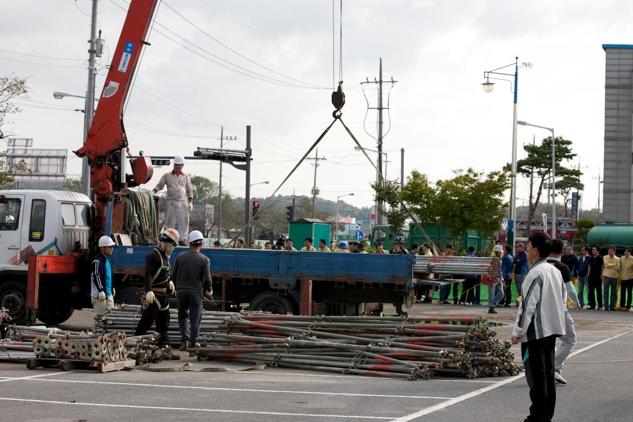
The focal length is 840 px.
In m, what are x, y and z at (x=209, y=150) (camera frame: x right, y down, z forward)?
(-4.35, -2.46, 34.40)

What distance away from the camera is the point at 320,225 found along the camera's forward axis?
33.1 meters

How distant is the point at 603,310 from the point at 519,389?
1545 cm

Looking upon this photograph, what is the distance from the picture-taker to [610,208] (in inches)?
2409

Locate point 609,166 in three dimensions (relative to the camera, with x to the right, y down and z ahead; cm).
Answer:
(2135, -324, 6101)

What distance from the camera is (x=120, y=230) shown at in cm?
1695

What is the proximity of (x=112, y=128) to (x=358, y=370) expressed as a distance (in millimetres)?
8657

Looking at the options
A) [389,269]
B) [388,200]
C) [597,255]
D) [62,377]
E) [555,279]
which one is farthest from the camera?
[388,200]

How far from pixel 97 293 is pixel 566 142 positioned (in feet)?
192

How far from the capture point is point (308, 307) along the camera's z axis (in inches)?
595

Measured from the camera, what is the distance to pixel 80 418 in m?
7.89

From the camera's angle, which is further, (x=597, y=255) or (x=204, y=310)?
(x=597, y=255)

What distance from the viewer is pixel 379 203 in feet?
148

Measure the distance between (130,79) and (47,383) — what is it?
871cm

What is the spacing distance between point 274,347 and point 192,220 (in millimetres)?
57792

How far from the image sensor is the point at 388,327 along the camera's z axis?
11.8 meters

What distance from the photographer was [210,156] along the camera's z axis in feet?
114

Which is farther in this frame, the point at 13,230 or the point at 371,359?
the point at 13,230

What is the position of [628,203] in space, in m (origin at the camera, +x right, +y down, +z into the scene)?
(22.62, -0.57, 60.68)

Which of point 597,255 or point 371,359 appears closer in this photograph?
point 371,359

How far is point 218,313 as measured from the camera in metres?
13.4

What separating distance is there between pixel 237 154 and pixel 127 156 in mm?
17565

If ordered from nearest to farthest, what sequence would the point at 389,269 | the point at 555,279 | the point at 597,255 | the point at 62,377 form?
the point at 555,279, the point at 62,377, the point at 389,269, the point at 597,255
